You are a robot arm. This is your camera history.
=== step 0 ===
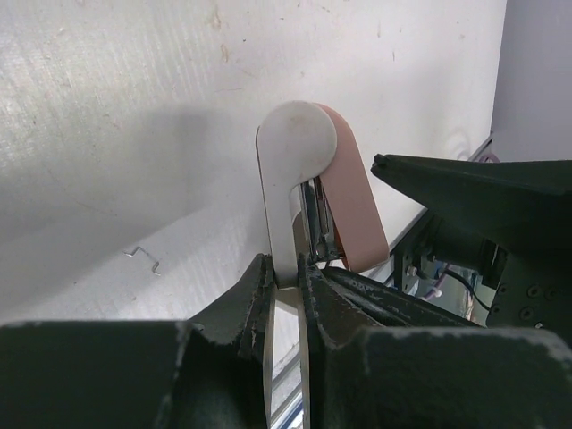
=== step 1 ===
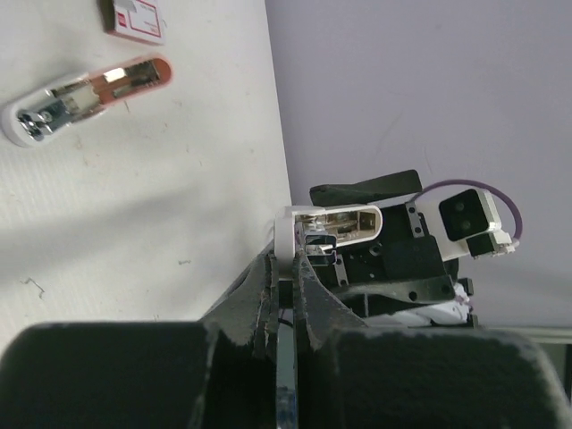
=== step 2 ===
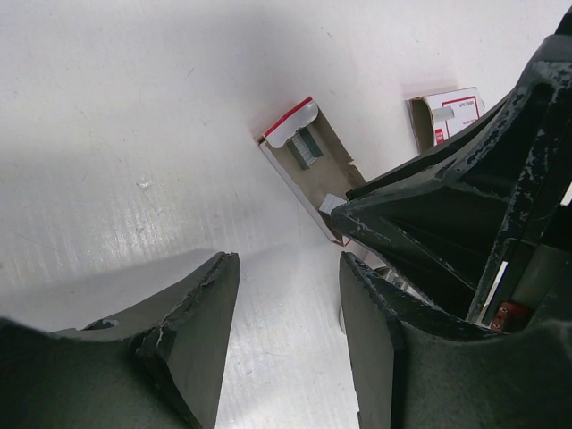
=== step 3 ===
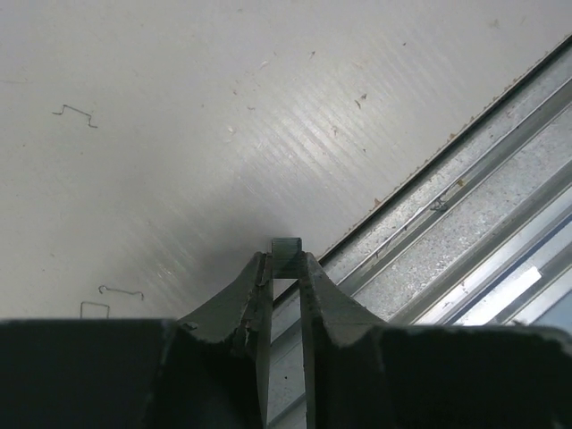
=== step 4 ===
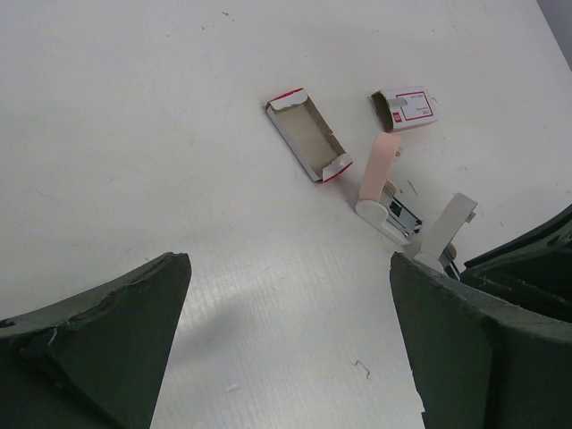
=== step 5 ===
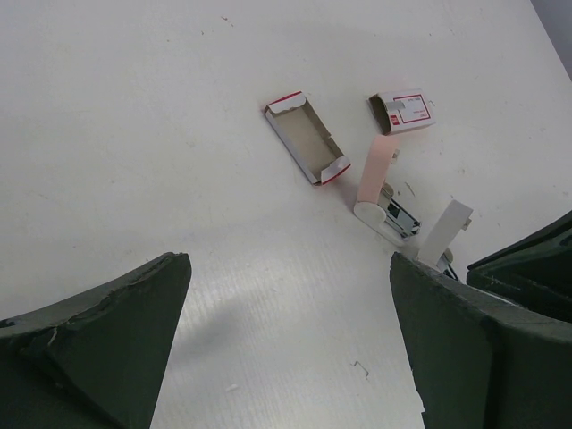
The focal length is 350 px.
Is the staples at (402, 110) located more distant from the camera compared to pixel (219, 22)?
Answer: Yep
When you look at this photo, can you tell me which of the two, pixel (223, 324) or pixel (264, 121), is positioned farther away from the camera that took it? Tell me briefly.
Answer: Pixel (264, 121) lies farther out.
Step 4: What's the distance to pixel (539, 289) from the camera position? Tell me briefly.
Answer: It's 22.9 cm away.
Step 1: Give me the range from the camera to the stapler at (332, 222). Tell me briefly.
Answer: Roughly 19.2 cm.
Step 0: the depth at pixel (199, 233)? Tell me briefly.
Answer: About 16.1 cm from the camera.
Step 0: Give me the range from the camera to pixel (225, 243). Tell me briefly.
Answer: 17.5 cm from the camera.
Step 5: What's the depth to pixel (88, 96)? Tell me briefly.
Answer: It's about 21.5 cm away.
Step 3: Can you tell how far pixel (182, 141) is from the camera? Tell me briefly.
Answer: The camera is 15.4 cm from pixel (182, 141).
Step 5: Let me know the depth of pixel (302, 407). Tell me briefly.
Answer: Somewhere near 22.0 cm.
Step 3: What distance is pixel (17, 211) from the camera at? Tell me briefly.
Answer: Estimated at 15.4 cm.
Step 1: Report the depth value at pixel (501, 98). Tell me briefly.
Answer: That's 67.3 cm.
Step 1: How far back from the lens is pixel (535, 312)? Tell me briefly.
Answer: It's 76.0 cm away.
